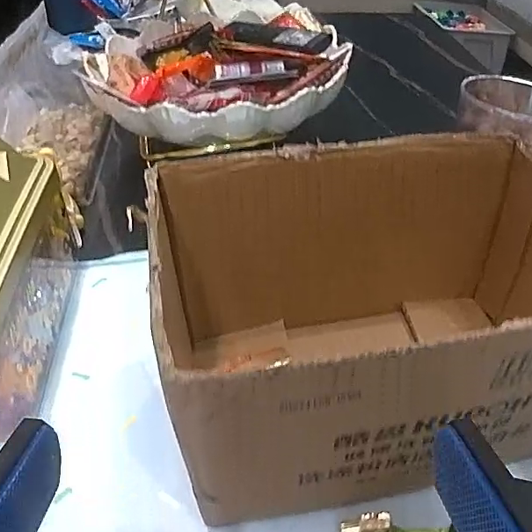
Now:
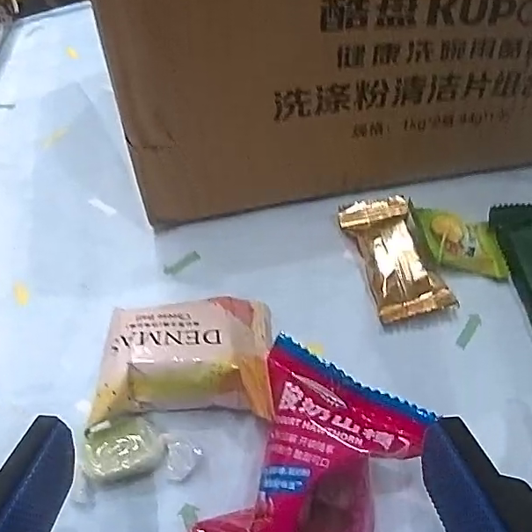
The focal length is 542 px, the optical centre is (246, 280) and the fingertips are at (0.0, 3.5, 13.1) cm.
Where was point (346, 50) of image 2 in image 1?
[351, 454]
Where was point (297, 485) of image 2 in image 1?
out of view
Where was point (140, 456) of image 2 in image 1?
out of view
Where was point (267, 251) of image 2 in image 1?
out of view
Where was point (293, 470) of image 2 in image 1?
out of view
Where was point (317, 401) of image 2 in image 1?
out of view
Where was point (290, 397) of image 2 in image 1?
out of view
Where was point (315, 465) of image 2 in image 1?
out of view
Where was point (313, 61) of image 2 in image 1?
[327, 461]
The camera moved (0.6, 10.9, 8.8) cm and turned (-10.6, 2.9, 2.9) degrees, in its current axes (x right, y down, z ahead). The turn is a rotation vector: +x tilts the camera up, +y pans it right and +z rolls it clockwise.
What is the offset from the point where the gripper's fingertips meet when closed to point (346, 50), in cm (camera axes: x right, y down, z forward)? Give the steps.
Match in image 1: (351, 454)
Lens distortion: too large to triangulate
Depth by eye ≈ 16.6 cm
Right of the camera ≈ 3.3 cm
Down from the camera ≈ -7.6 cm
Offset = (right, down, depth) - fingertips = (3.3, -7.6, 16.6) - (0.0, 3.5, 13.1) = (3.3, -11.1, 3.5) cm
Would the fingertips close on that exact spot? no
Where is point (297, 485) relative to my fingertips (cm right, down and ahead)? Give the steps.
Match in image 1: out of view, so can't triangulate
Depth by eye ≈ 13.0 cm
Right of the camera ≈ 1.3 cm
Down from the camera ≈ 5.2 cm
Offset = (right, down, depth) - fingertips = (1.3, 5.2, 13.0) - (0.0, 3.5, 13.1) = (1.3, 1.7, -0.1) cm
Would the fingertips close on that exact spot? maybe
